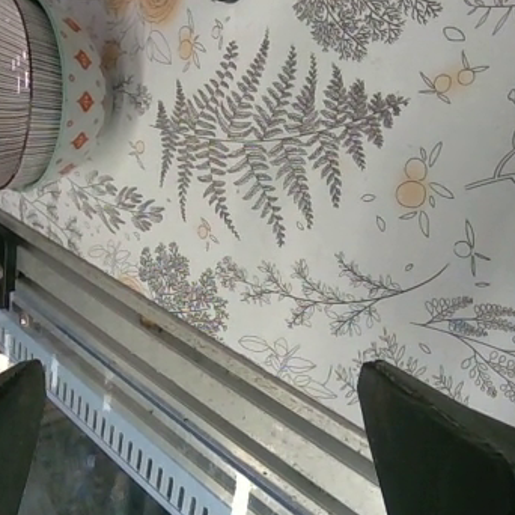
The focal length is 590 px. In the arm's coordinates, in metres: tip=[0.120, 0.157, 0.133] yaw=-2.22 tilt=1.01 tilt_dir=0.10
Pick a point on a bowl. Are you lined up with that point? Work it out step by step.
Bowl: pixel (35, 85)
Where the gripper would land if it went straight down: (441, 277)
Gap right in the image ~ -0.188 m
Gap up in the image ~ 0.084 m
Image right, in the arm's axes = (cos(yaw), sin(yaw)) = (cos(-2.22), sin(-2.22)) = (-0.605, -0.797)
Image up, in the arm's axes = (-sin(yaw), cos(yaw)) = (0.797, -0.605)
Move = gap right * image right + gap up * image up = -0.188 * (-0.605, -0.797) + 0.084 * (0.797, -0.605) = (0.181, 0.099) m
Goal = tip + move = (0.120, 0.157) + (0.181, 0.099) = (0.301, 0.256) m
Length of the move = sqrt(0.181**2 + 0.099**2) = 0.206 m
Lined up (within 0.02 m)? 0.206 >= 0.02, so no
